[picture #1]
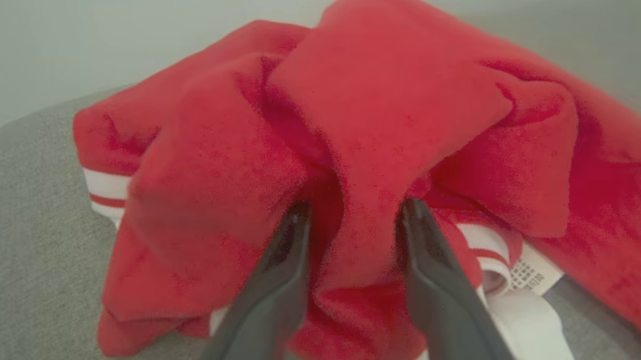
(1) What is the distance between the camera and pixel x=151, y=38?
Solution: 44.7 centimeters
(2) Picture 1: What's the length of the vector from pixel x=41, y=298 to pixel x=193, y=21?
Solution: 37.0 centimeters
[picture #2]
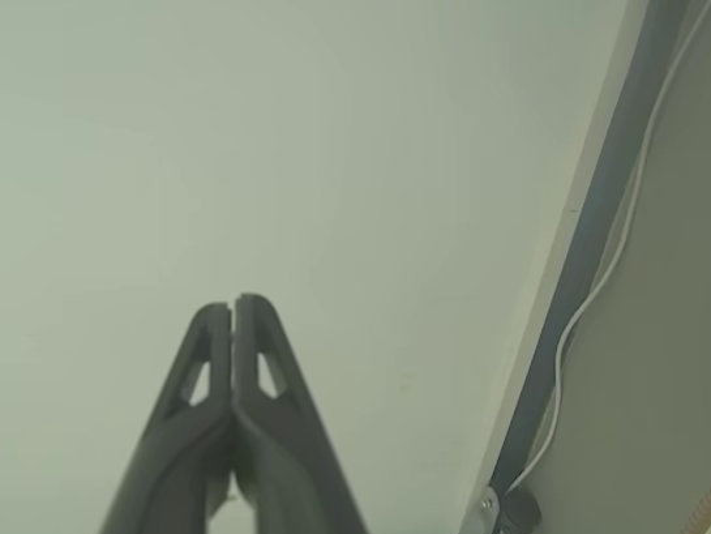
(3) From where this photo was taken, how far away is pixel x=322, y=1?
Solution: 61.1 centimeters
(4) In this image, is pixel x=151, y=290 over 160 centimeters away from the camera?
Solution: no
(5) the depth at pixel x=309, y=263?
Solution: 75.9 centimeters
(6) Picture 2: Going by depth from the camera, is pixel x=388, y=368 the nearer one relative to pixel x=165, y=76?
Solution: no
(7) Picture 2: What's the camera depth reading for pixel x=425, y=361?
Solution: 88.6 centimeters
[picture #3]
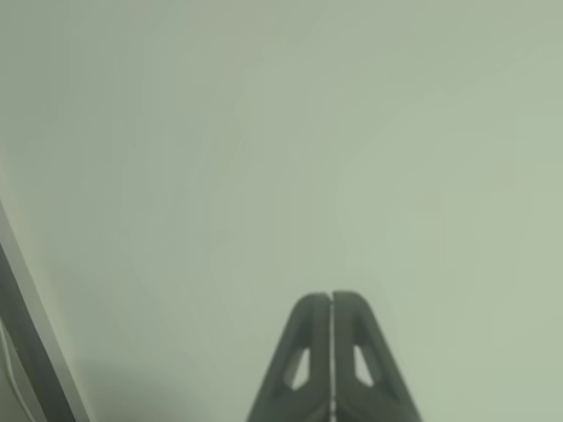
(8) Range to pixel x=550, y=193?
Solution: 64.7 centimeters
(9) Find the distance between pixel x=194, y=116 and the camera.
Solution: 67.7 centimeters
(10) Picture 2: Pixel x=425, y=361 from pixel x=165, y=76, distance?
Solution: 50.1 centimeters
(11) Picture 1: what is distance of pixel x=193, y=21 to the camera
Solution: 45.6 centimeters
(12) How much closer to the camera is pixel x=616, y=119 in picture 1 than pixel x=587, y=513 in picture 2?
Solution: 76.5 centimeters
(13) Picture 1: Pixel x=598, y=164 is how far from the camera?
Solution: 13.0 centimeters
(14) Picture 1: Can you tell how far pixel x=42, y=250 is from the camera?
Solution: 17.8 centimeters
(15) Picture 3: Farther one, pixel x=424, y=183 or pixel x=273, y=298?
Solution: pixel x=273, y=298
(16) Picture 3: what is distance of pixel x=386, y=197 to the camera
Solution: 68.1 centimeters
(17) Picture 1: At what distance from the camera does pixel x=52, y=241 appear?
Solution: 18.0 centimeters
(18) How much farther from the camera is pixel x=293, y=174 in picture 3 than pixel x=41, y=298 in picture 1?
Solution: 52.7 centimeters
